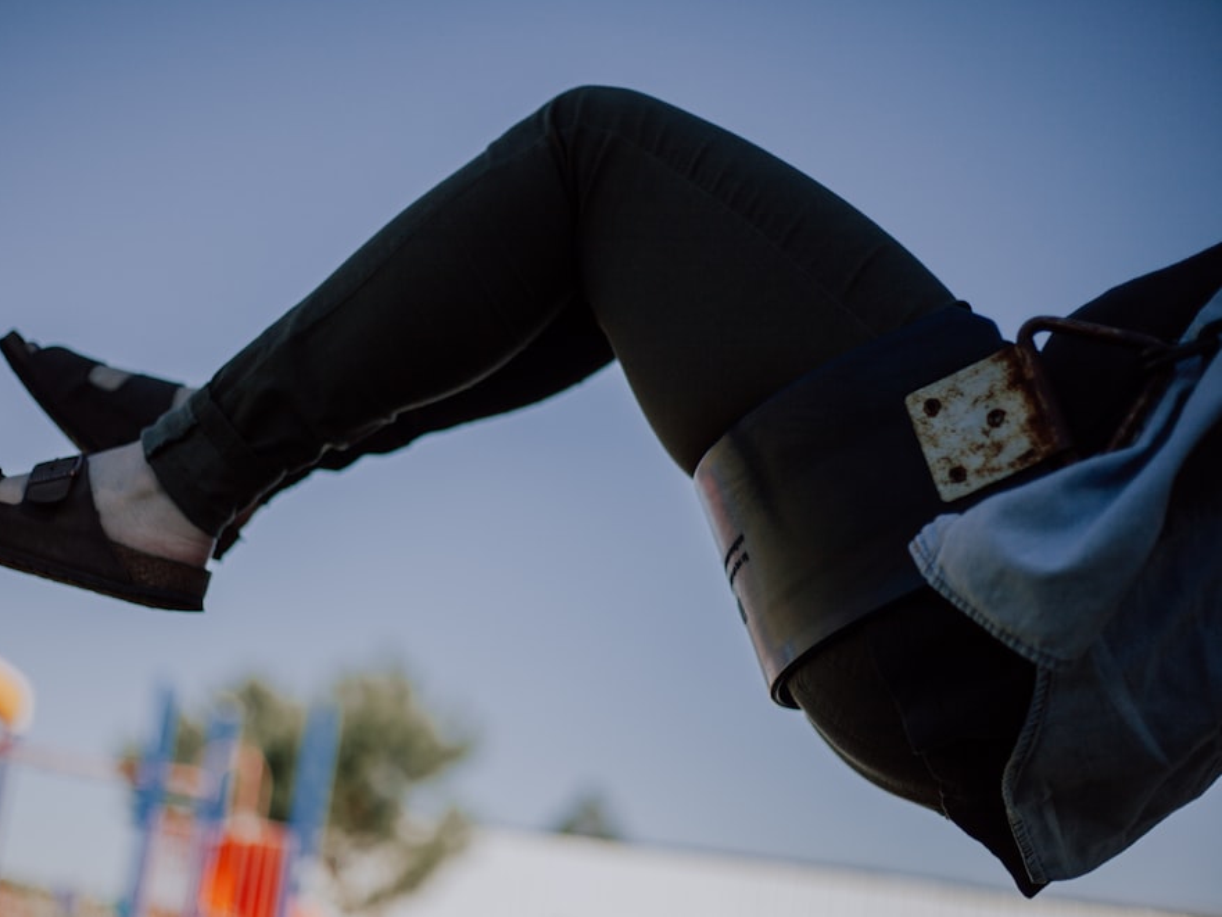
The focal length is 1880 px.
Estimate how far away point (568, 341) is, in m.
1.579
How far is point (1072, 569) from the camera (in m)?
1.160
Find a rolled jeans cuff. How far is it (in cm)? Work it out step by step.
Location: (205, 462)
Edges: (165, 412), (242, 508)
Apparent size = sqrt((242 - 165)^2 + (508 - 412)^2) = 123 px
Physical size ≈ 9.5 cm
Depth = focal length * physical size / apparent size = 1880 * 9.5 / 123 = 145.2 cm
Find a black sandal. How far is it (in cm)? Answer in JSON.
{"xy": [49, 533], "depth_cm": 150.7}
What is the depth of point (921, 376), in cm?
129.6
